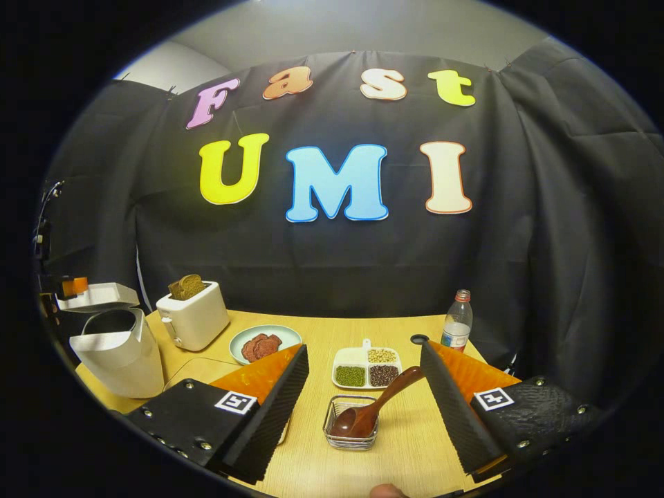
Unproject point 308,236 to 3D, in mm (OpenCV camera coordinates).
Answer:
(-88, -53, 815)

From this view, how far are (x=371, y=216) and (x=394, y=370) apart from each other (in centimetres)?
56.5

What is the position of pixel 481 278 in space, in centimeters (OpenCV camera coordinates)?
(53.7, 12.2, 67.2)

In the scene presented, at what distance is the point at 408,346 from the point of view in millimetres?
511

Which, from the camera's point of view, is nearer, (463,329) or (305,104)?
(463,329)

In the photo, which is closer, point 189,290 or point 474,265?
point 189,290

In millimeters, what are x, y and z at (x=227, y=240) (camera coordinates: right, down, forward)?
(-439, -41, 857)

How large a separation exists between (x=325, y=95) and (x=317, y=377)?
44.25 inches

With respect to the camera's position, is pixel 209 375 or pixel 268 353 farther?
pixel 268 353

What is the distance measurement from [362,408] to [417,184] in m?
0.77

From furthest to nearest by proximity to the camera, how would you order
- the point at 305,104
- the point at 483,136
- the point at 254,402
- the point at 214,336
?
the point at 305,104
the point at 483,136
the point at 214,336
the point at 254,402

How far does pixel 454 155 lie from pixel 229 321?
3.488 feet

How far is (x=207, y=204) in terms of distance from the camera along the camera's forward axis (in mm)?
843

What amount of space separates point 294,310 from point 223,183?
665 mm

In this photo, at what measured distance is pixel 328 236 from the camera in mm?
803

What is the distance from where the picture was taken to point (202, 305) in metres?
0.54

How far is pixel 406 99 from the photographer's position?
2.299ft

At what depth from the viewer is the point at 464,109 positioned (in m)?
0.65

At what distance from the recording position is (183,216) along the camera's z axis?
85.9cm

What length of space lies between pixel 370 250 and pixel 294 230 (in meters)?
0.29

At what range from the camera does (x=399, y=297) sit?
776 millimetres

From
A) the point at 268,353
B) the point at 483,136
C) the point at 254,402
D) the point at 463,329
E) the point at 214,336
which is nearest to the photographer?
the point at 254,402

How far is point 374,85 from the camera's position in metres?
0.72
